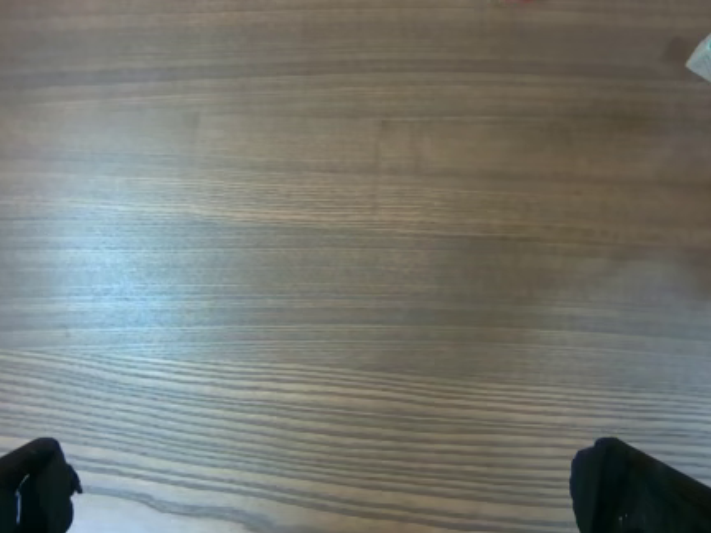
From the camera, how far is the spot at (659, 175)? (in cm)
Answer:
48.5 cm
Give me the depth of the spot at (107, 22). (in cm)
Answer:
50.1 cm
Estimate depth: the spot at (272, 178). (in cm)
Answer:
47.6 cm
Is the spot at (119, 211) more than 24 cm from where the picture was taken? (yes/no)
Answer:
yes
